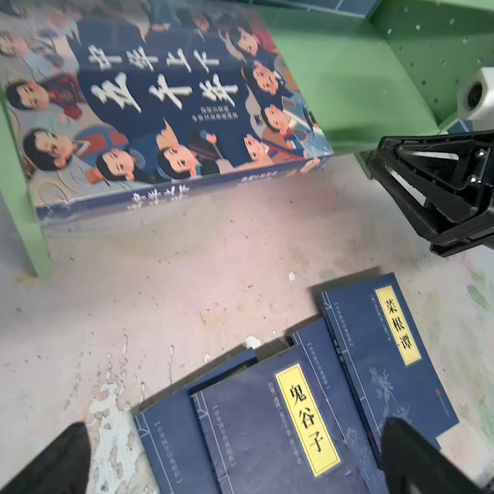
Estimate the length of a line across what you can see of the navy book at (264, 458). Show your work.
Real size ≈ 12.8 cm
Endpoints: (218, 480), (338, 424)
Size in the image = √((338 - 218)² + (480 - 424)²) = 132 px
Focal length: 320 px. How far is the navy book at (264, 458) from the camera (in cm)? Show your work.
Distance = focal length × real size / size in the image = 320 × 12.8 / 132 = 31.0 cm
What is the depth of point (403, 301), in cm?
43.2
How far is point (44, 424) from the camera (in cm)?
26.1
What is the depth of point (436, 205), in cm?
23.1
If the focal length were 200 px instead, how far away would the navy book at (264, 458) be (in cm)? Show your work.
Distance = focal length × real size / size in the image = 200 × 12.8 / 132 = 19.4 cm
